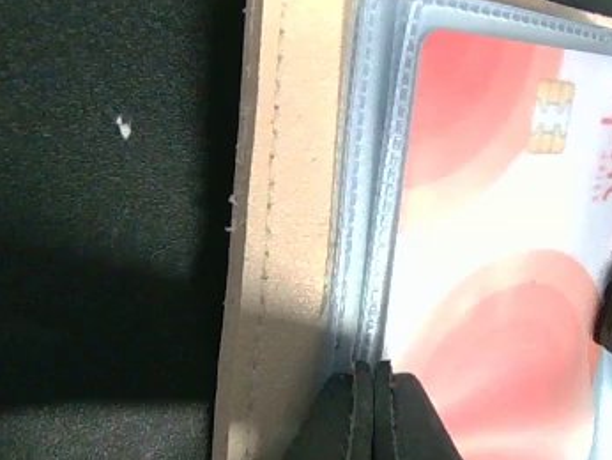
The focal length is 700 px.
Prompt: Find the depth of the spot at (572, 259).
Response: Approximately 4.6 inches.

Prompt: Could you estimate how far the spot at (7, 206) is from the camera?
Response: Approximately 2.9 inches.

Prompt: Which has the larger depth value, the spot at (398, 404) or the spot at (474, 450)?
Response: The spot at (474, 450).

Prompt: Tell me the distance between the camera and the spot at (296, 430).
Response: Approximately 3.7 inches.

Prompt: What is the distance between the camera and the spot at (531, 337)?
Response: Approximately 4.5 inches.

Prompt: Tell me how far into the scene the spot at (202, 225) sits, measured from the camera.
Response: Approximately 3.4 inches.

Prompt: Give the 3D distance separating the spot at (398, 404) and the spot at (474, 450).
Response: Approximately 1.5 inches.

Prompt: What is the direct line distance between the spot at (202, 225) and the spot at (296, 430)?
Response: Approximately 1.2 inches.

